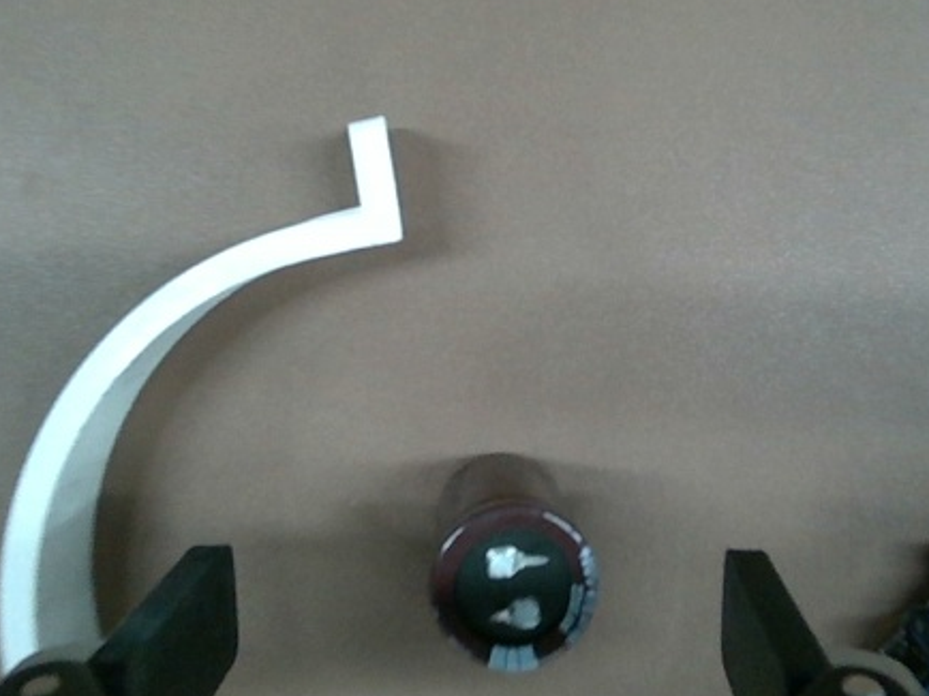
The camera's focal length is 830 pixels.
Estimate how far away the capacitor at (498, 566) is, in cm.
14.5
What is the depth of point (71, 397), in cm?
16.0
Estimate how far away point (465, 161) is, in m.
0.19
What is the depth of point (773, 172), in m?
0.20
